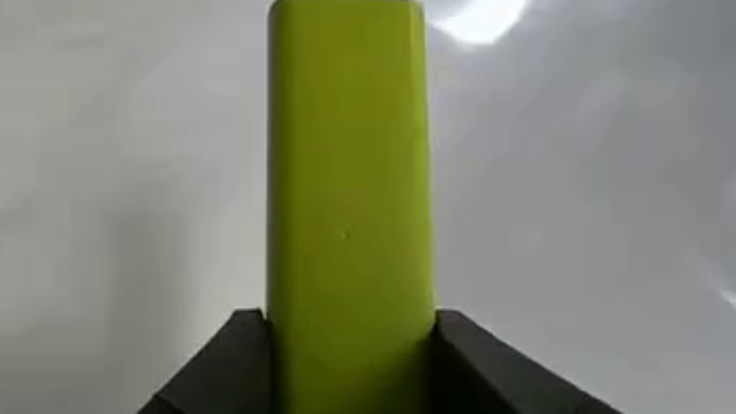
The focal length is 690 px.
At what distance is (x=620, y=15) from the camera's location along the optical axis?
271 mm

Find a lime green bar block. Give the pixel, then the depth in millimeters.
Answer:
[350,212], 99 millimeters

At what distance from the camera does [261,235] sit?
0.172 meters

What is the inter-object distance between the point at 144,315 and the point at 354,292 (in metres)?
0.075

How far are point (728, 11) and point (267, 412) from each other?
0.294 meters

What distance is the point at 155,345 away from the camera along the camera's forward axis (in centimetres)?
15.1

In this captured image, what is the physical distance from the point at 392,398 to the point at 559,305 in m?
0.135

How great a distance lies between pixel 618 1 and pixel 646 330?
0.123 meters

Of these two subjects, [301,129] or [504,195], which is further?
[504,195]

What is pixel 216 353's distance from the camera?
3.38 inches

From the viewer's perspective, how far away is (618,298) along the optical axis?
23.2 cm

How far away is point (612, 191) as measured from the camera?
24.4 centimetres

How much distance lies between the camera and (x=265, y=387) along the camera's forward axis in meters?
0.087

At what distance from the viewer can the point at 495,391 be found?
0.077 metres

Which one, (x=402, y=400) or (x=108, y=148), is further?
(x=108, y=148)

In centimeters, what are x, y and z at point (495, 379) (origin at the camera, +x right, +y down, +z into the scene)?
(1.4, 2.0, 8.0)

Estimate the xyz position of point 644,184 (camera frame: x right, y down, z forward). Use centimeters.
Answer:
(9.4, -0.7, 25.3)

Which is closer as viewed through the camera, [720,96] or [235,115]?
[235,115]
